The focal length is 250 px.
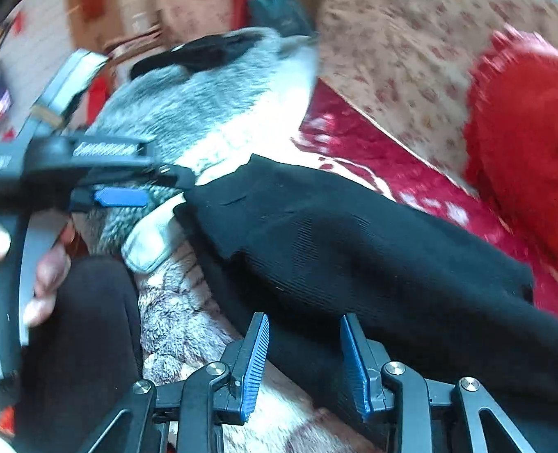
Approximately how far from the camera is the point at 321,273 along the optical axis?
0.141 meters

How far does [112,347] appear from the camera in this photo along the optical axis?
16.4 centimetres

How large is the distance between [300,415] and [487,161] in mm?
370

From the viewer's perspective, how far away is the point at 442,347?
0.101 m

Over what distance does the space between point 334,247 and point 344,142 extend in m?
0.274

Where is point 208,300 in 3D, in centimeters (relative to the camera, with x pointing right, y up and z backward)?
(-5.7, -5.8, -19.0)

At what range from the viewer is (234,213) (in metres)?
0.205

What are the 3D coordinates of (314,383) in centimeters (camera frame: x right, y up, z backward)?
(1.9, -8.7, -12.0)

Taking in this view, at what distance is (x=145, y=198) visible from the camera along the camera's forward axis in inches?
9.51

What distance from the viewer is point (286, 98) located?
0.359m

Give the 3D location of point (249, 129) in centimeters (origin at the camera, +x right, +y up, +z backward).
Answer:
(-4.2, 13.4, -33.1)

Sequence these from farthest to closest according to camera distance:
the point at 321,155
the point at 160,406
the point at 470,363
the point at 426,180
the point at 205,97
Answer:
the point at 321,155, the point at 205,97, the point at 426,180, the point at 470,363, the point at 160,406

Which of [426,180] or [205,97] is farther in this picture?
[205,97]

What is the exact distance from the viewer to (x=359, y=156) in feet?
1.115

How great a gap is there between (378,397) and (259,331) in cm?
5.8

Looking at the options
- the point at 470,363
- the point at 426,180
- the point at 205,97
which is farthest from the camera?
the point at 205,97

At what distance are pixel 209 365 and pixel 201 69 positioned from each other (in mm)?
379

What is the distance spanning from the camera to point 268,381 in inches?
5.48

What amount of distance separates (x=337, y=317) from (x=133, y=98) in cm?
39.7

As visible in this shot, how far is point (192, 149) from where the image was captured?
11.80 inches

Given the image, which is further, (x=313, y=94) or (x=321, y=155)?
(x=313, y=94)

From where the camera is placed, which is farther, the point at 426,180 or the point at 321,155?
the point at 321,155

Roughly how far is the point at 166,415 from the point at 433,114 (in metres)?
0.530
